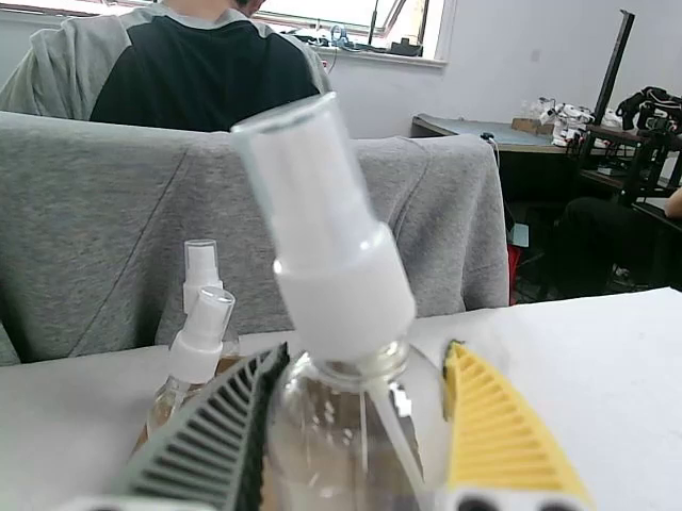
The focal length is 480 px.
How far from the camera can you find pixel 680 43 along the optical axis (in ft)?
8.654

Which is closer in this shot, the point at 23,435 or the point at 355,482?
the point at 355,482

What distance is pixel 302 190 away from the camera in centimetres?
8.4

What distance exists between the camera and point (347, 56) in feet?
7.824

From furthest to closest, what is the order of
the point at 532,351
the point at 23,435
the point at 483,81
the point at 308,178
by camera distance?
the point at 483,81, the point at 532,351, the point at 23,435, the point at 308,178

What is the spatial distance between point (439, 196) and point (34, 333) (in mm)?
372

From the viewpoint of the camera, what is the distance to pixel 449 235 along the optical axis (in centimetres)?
48.8

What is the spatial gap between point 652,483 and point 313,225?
0.378 m

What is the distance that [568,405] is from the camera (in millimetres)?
413

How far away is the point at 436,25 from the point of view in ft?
8.051

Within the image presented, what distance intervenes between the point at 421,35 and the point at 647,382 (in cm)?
239.7

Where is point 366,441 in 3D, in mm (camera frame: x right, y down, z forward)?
(4, 36, 95)

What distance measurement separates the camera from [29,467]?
301 mm

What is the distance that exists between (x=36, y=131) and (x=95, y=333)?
0.168 meters

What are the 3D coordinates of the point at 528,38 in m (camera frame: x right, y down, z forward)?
(1.009, -1.195, 2.644)

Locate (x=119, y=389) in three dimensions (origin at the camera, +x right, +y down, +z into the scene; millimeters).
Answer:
(-171, 101, 369)

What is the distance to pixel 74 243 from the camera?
1.229 feet

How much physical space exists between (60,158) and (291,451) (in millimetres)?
332

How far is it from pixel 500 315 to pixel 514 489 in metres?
0.489

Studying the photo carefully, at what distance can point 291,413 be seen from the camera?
10.0 cm

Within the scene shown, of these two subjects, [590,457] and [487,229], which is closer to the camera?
[590,457]

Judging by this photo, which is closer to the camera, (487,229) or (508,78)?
(487,229)

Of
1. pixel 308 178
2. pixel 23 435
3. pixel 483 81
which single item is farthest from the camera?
pixel 483 81
